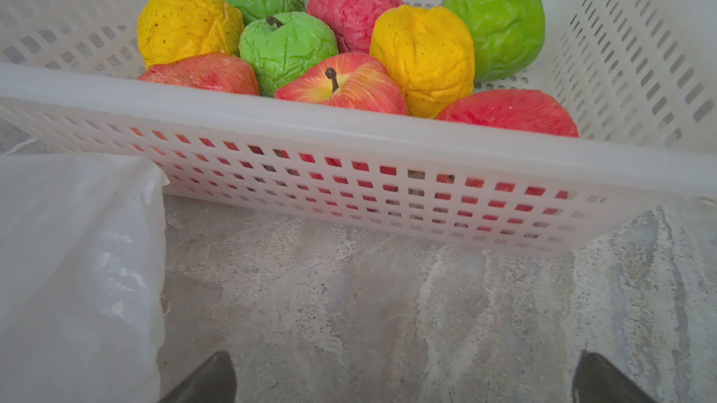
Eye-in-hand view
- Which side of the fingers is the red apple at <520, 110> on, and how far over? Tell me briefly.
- Roughly 2.0 inches right.
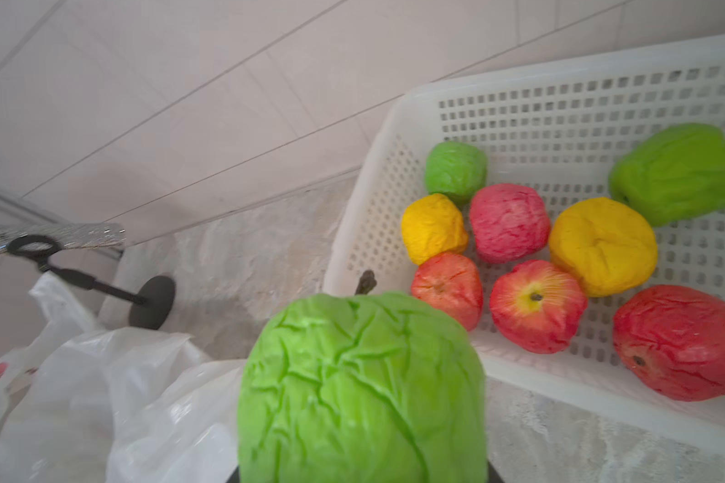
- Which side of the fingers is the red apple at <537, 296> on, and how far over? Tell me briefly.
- Roughly 5.4 inches right.
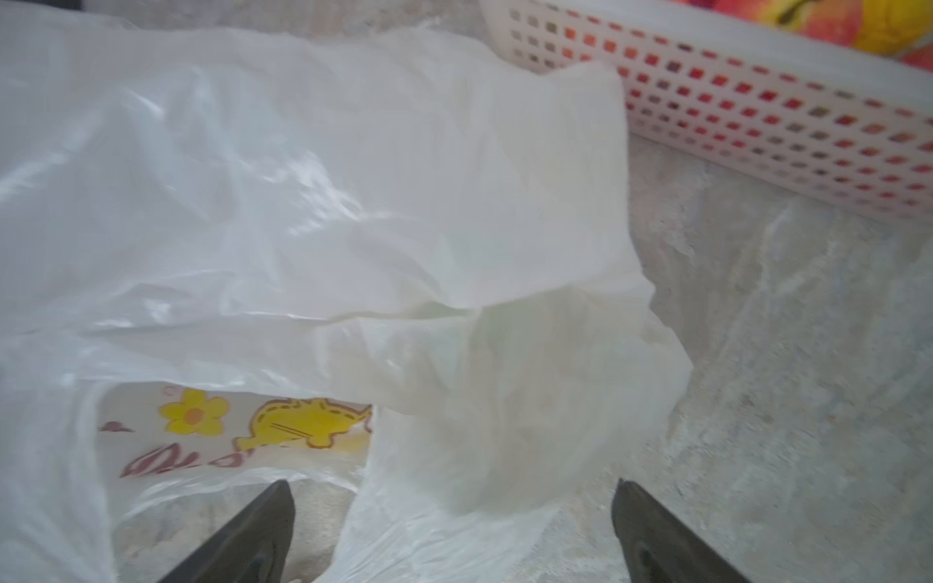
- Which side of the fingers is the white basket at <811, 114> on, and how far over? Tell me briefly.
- Roughly 6.3 inches right.
